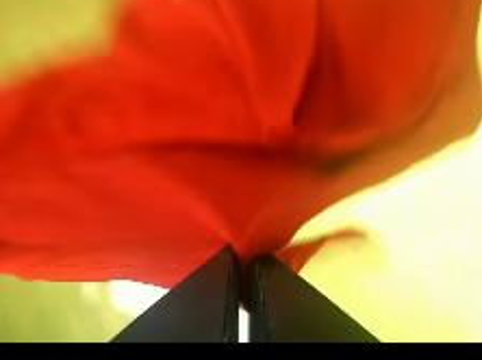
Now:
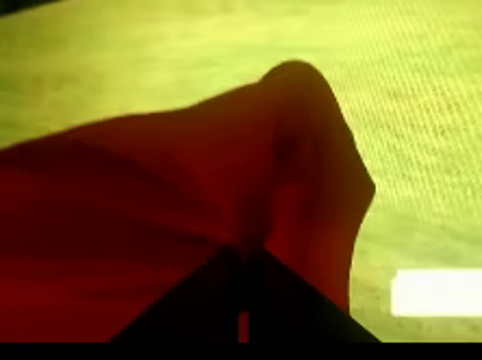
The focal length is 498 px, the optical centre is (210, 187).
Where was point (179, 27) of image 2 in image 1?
out of view
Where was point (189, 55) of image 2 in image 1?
out of view
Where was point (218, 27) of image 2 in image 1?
out of view
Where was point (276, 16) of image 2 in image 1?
out of view
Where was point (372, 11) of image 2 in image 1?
out of view
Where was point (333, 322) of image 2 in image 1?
on the gripper
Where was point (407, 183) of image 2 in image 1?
out of view
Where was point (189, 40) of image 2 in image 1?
out of view
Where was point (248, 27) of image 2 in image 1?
out of view
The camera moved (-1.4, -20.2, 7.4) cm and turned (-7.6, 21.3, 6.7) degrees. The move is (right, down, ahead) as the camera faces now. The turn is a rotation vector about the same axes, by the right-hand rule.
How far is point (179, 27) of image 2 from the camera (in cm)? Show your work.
Match in image 1: out of view, so can't triangulate
Depth by eye ≈ 29.2 cm
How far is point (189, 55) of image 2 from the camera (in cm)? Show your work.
Match in image 1: out of view, so can't triangulate
Depth by eye ≈ 29.2 cm
